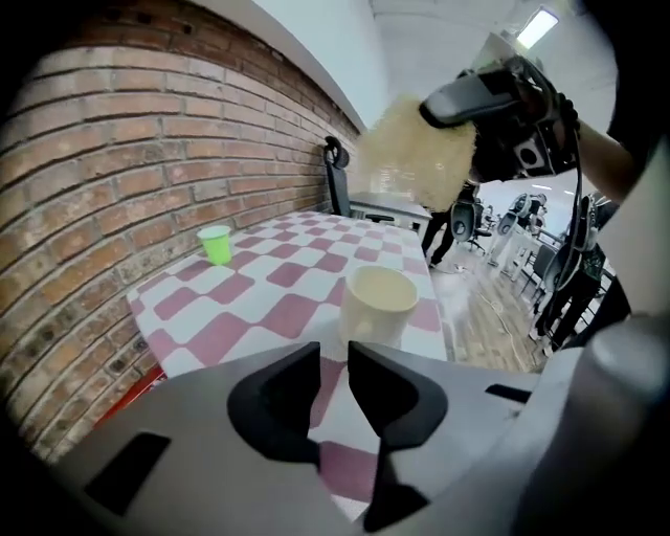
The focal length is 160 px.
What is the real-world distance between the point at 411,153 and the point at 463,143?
0.042 metres

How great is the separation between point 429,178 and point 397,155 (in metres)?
0.024

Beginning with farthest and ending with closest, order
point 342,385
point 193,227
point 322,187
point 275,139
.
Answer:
point 322,187
point 275,139
point 193,227
point 342,385

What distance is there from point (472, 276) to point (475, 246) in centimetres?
179.0

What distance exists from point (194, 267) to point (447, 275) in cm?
248.5

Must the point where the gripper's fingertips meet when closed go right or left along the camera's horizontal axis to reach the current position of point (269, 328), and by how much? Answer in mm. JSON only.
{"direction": "left", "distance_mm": 104}

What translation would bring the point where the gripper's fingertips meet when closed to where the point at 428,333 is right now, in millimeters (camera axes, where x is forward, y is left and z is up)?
(117, -145, -56)

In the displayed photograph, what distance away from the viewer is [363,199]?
1447mm

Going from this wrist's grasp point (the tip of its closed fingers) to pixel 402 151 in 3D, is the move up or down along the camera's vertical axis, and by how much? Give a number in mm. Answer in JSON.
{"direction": "up", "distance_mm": 125}

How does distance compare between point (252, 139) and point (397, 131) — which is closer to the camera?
point (397, 131)

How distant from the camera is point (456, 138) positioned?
0.243ft

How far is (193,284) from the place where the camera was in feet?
0.867

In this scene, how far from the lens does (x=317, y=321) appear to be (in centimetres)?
23.5

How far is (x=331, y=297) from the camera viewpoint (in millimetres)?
284

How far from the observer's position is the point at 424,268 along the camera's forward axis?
41.0 cm

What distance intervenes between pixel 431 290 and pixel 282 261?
1.176ft

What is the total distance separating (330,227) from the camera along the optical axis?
0.626 metres

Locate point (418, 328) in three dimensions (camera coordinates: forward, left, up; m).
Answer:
(0.236, -0.137, -0.102)

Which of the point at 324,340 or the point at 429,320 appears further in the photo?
the point at 429,320

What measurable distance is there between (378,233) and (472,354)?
1.286 metres

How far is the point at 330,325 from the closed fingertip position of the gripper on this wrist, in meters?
0.128

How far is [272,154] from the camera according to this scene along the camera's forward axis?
542 millimetres

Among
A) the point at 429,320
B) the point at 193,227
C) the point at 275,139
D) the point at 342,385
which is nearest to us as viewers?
the point at 342,385

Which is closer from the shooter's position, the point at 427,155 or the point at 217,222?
the point at 427,155

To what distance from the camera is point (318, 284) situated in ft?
1.032

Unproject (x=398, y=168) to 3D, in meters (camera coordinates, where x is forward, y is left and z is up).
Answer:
(0.084, -0.038, 0.060)

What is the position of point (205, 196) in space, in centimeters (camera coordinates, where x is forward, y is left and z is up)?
(35.6, 36.9, 20.2)
